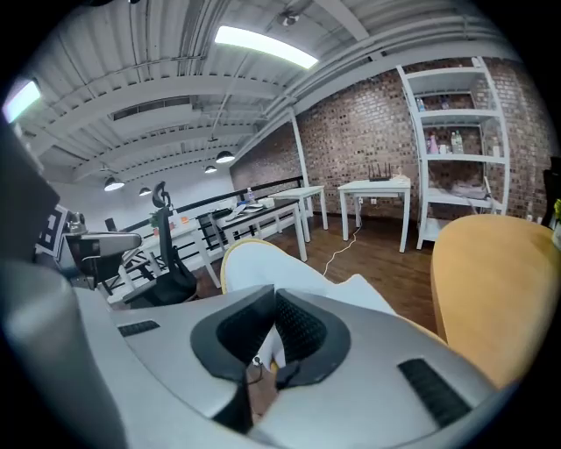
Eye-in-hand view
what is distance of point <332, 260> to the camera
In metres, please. Roughly 1.438m
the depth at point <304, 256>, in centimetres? Roughly 152.2cm
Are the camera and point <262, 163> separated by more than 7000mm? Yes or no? No
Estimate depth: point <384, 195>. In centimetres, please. Roughly 120.0cm
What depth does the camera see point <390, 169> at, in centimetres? Roughly 155.6cm
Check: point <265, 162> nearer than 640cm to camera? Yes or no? Yes
